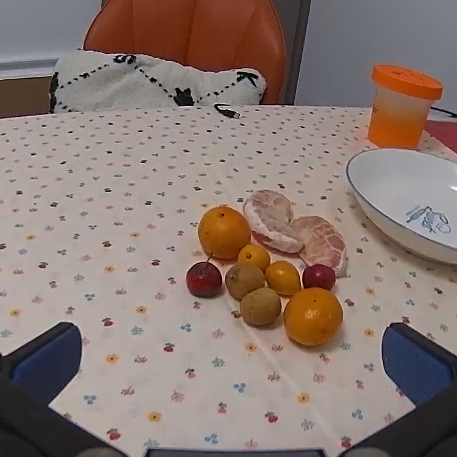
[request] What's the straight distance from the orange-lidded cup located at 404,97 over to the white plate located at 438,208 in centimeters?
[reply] 18.0 centimetres
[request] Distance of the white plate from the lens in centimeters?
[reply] 47.9 centimetres
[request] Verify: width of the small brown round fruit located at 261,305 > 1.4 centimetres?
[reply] yes
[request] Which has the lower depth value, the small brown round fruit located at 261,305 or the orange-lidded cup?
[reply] the small brown round fruit
